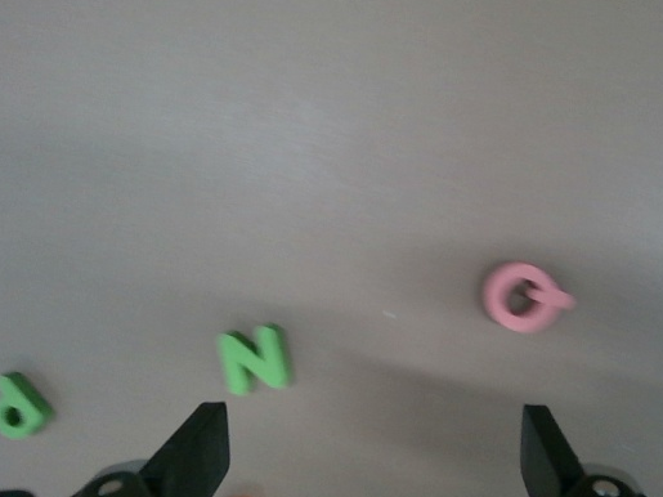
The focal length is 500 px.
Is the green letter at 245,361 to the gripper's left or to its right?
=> left
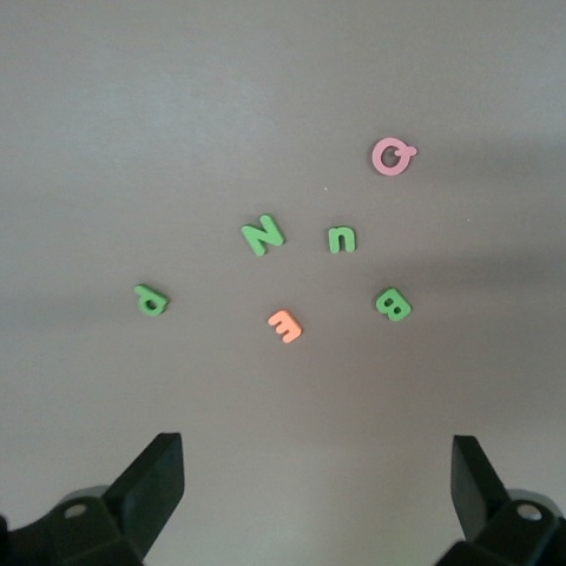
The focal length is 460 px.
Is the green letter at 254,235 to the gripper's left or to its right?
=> left
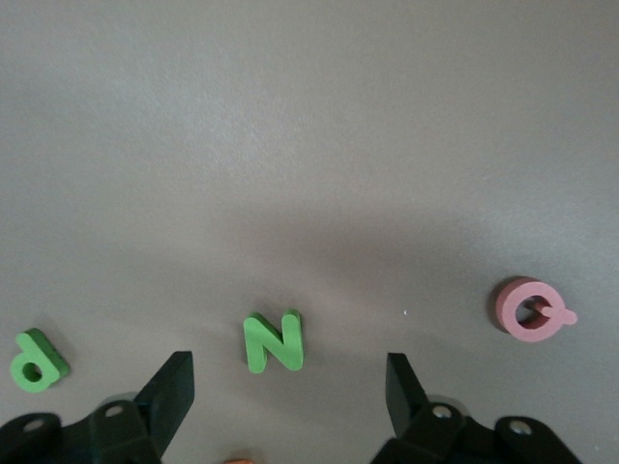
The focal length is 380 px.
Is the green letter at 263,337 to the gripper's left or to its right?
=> left
